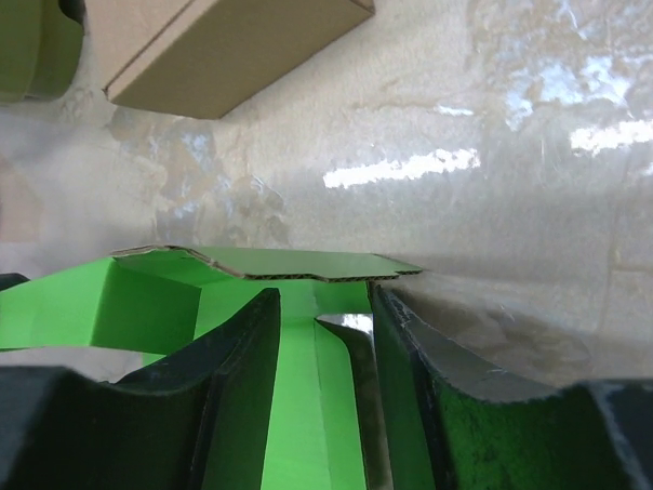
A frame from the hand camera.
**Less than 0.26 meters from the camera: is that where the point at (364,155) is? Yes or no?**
Yes

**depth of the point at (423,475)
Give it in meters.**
I'd estimate 0.072 meters.

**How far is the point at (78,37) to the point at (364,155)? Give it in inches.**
9.4 inches or so.

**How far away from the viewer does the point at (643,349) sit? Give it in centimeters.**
The depth is 10.5 centimeters.

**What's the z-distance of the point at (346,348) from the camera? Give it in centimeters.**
The depth is 16.4 centimeters.

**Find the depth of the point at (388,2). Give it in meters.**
Estimated at 0.141 meters.

